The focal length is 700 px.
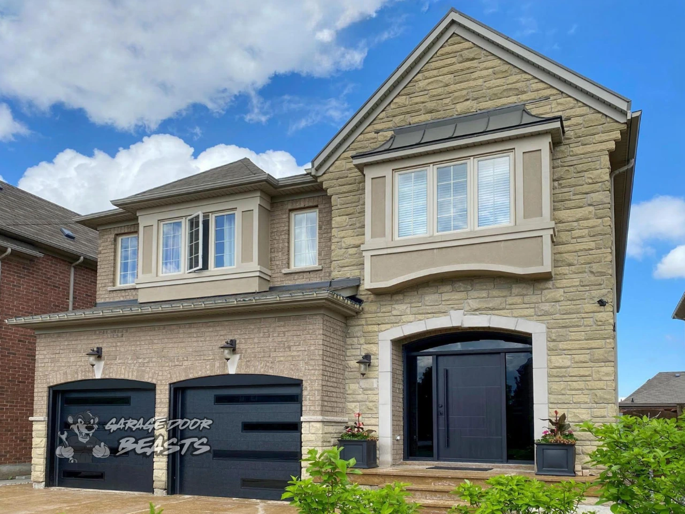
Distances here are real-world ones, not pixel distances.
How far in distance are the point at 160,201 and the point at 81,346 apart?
138 inches

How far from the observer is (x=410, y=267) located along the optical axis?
12.4 m

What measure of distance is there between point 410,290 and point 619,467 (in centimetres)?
753

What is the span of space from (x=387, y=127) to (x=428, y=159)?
5.06 feet

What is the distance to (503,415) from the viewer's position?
1230cm

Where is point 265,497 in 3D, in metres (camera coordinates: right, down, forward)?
(-1.37, 4.26, 12.34)

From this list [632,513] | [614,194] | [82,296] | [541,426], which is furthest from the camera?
[82,296]

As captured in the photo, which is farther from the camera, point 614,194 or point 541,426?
point 614,194

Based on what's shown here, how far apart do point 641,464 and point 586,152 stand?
24.9ft

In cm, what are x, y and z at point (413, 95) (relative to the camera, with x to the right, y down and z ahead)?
(138, -315, 1355)

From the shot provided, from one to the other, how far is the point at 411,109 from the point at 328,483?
9478 millimetres

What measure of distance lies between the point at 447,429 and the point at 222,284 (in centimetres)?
549

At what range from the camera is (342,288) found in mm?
12859

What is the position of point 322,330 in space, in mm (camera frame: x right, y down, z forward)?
(-348, 1268, 12078)

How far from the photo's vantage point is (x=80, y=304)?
1889 centimetres

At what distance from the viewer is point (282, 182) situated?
14.5m

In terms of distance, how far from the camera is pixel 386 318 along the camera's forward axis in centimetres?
1280

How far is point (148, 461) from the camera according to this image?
13.5 m

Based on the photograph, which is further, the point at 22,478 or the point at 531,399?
the point at 22,478

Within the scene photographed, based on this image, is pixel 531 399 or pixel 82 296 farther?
pixel 82 296

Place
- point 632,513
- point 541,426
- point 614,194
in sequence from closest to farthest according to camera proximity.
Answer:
point 632,513 < point 541,426 < point 614,194

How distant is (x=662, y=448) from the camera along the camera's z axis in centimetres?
556

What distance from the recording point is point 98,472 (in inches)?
552
